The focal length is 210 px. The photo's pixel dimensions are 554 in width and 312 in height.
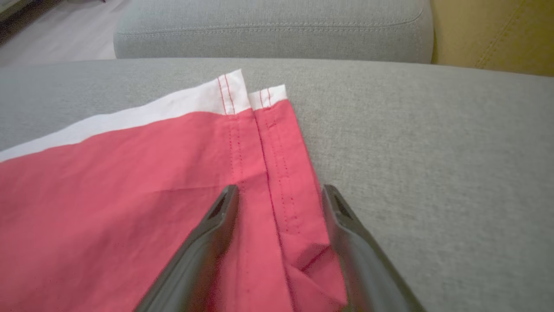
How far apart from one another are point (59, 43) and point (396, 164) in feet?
5.254

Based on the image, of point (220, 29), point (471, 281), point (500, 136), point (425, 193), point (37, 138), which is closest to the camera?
point (471, 281)

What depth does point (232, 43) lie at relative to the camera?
31.2 centimetres

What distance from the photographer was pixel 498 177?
0.119 meters

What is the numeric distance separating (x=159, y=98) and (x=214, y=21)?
0.207 metres

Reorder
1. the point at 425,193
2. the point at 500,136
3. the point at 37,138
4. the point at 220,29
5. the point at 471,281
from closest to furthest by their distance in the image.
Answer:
the point at 471,281, the point at 425,193, the point at 500,136, the point at 37,138, the point at 220,29

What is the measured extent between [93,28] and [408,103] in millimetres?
1545

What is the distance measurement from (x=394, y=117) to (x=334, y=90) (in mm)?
50

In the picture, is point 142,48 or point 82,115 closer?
point 82,115

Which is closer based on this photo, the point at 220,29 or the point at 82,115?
the point at 82,115

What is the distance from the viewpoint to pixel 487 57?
0.249 metres

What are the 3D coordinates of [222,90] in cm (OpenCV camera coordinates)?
(-4.5, -6.7, 17.3)

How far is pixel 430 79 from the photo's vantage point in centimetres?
17.1

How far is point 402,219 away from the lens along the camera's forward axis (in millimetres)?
108

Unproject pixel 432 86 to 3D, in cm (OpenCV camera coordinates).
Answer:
(12.3, -6.9, 16.6)

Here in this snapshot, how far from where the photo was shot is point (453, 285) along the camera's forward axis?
92mm

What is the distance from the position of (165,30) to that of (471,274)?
427 mm

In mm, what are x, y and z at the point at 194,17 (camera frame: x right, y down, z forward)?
(-123, -230, 309)

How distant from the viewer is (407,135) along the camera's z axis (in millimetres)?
137

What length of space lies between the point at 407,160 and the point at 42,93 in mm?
316

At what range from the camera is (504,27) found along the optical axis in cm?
21.9

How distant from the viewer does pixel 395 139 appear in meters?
0.136

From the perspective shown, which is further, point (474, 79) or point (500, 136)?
point (474, 79)
